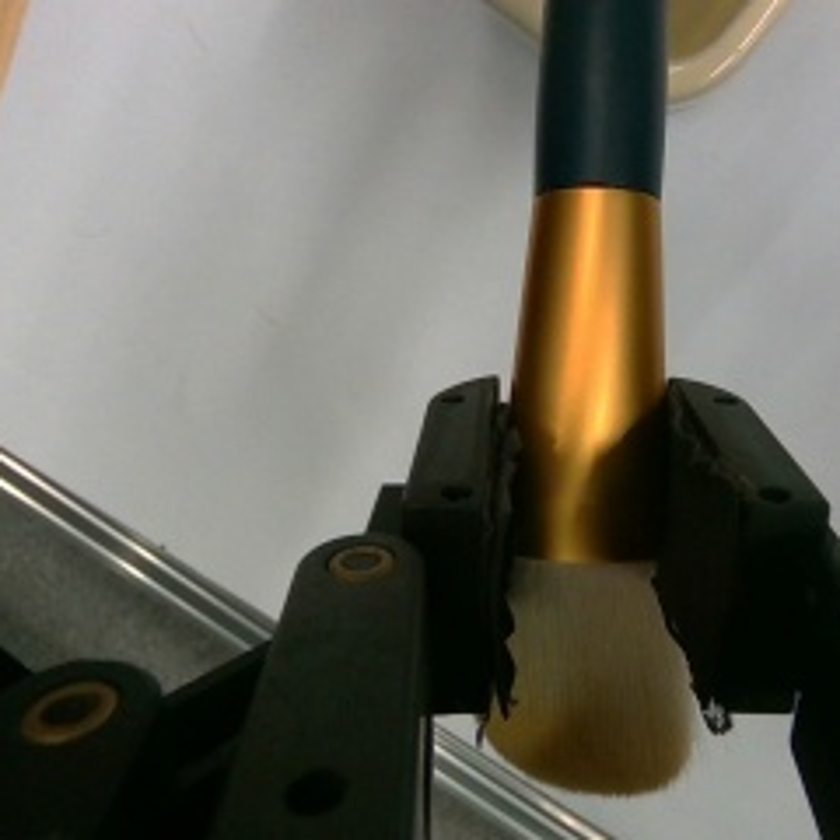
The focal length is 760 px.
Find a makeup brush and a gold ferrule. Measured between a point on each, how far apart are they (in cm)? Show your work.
Makeup brush: pixel (596, 726), depth: about 9.3 cm
Gold ferrule: pixel (589, 341), depth: about 9.8 cm
Gap across the image: about 4.8 cm
Depth gap = 9.8 - 9.3 = 0.5 cm
Straight-line distance = sqrt(gap across the image^2 + depth gap^2) = sqrt(4.8^2 + 0.5^2) = 4.8 cm
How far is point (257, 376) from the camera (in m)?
0.291
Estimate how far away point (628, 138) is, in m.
0.099
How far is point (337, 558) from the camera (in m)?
0.074
